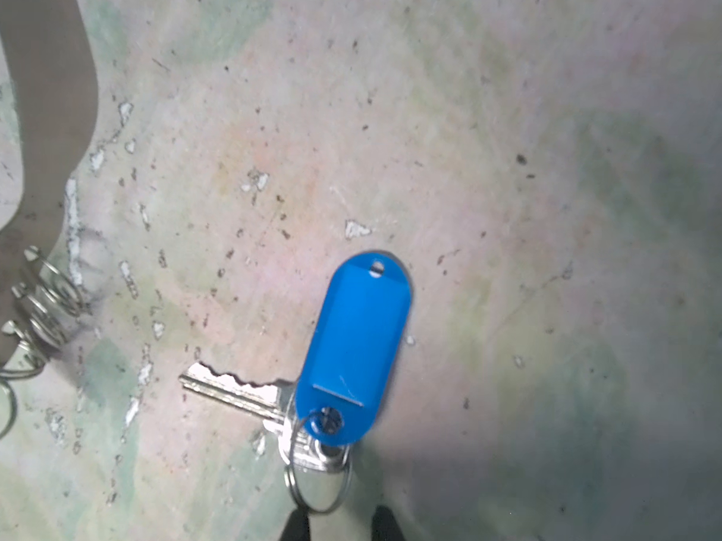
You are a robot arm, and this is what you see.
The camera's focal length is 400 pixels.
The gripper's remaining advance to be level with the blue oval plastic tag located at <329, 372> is 2 cm.
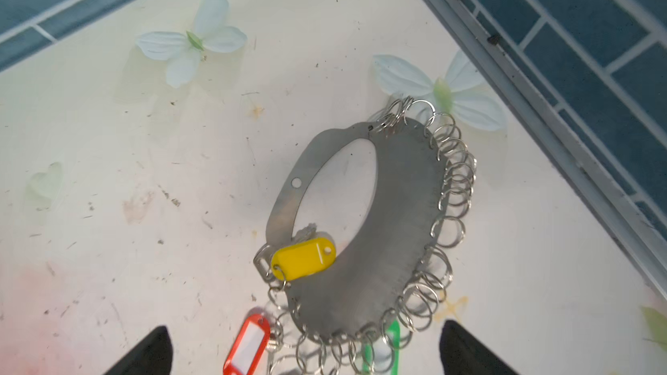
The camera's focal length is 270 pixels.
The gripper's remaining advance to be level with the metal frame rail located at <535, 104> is 20 cm.
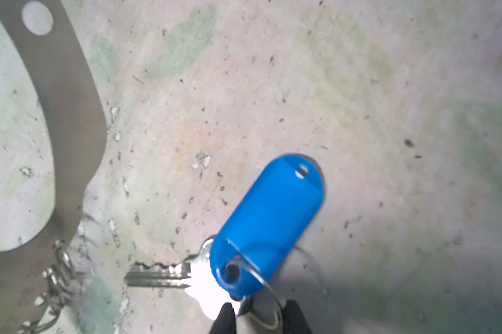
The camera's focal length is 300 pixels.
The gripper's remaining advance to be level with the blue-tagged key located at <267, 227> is 1 cm.
